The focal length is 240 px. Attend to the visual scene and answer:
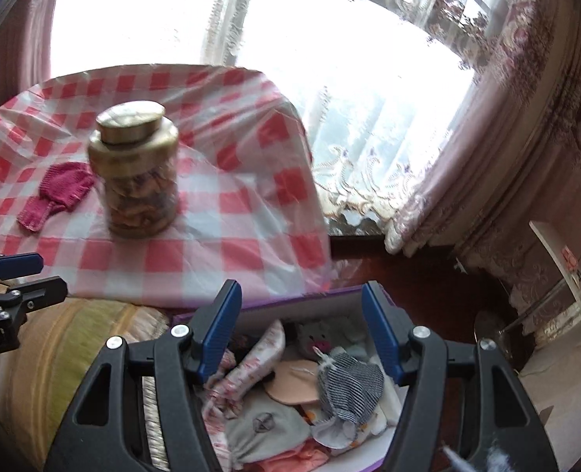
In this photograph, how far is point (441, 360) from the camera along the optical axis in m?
0.06

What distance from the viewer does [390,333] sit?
0.249ft

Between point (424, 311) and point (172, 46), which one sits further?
point (424, 311)

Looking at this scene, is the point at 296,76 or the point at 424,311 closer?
the point at 296,76

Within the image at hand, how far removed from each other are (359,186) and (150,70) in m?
1.01

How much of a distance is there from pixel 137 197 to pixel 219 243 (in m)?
0.14

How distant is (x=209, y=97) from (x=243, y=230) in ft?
1.39

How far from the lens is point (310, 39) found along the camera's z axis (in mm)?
590

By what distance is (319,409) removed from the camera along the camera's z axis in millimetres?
277

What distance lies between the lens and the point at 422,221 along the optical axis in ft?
3.39

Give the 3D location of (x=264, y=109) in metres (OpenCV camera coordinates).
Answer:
(-0.051, -0.238, 0.410)

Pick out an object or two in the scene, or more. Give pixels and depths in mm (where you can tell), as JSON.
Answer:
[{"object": "lamp stand", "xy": [491, 326], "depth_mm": 1051}, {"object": "black-and-white checked cloth", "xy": [349, 385], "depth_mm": 274}, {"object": "purple box", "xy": [330, 302], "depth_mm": 350}, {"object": "gold lid", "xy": [129, 124], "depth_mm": 212}, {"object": "dark red knitted glove", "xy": [59, 190]}]

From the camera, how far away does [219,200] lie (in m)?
0.40

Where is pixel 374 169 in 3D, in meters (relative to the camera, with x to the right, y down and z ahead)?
(0.400, -0.318, 1.077)

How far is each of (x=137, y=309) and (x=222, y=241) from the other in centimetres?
16.0

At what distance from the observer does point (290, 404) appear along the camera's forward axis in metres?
0.27

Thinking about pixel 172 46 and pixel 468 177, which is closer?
pixel 172 46

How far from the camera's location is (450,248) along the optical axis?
1.42m
